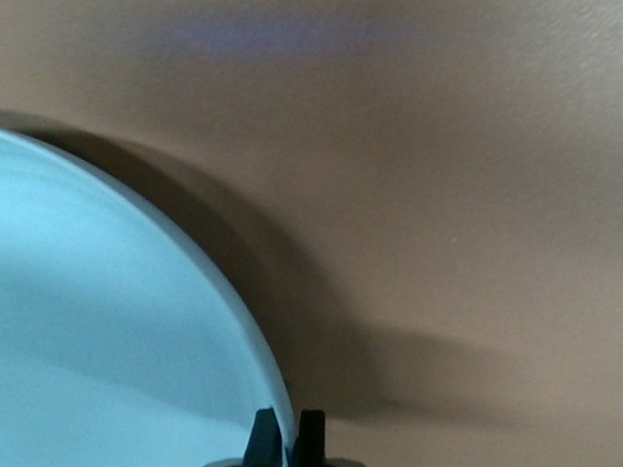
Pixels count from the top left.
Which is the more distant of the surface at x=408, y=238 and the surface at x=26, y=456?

the surface at x=26, y=456

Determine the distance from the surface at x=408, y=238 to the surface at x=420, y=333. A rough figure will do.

31 mm

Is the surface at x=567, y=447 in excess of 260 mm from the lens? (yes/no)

no

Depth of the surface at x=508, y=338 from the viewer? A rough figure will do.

139 mm

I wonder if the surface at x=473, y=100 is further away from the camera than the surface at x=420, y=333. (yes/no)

no

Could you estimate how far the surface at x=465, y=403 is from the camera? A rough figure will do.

151 mm

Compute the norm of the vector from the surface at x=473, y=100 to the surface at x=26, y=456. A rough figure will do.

209 mm

